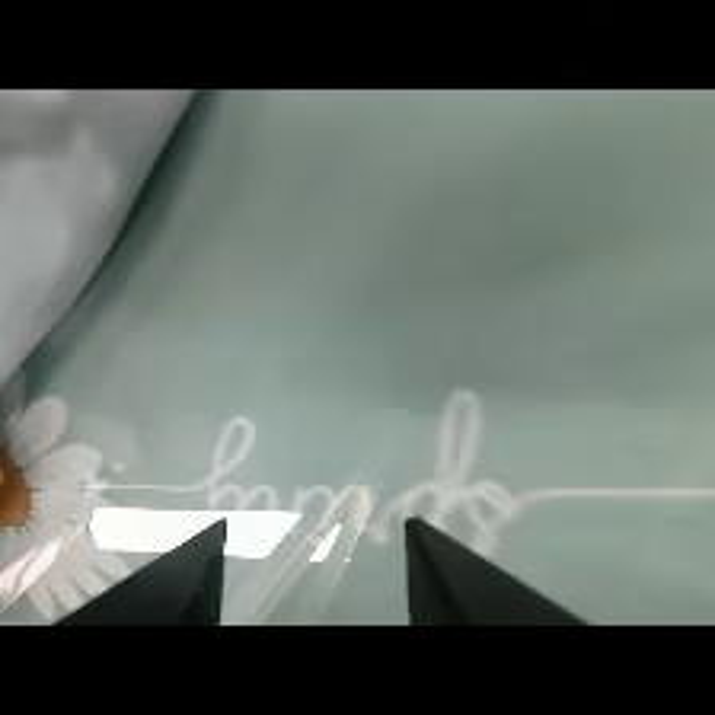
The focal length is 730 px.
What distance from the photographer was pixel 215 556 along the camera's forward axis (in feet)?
0.564

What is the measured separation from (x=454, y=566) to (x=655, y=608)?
0.066 meters

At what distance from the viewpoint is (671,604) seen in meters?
0.186

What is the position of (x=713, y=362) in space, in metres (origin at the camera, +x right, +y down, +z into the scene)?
(0.085, -0.007, 0.156)

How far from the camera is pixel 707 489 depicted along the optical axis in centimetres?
17.0

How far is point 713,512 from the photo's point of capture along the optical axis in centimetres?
17.2

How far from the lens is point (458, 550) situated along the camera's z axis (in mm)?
169

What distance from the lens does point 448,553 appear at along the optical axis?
0.167 meters

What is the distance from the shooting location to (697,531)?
0.575ft

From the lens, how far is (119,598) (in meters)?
0.139

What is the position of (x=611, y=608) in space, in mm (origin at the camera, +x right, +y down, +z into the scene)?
(80, 56, 194)

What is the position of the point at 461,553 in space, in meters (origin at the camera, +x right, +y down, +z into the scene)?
(0.034, 0.036, 0.167)

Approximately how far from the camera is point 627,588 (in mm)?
190
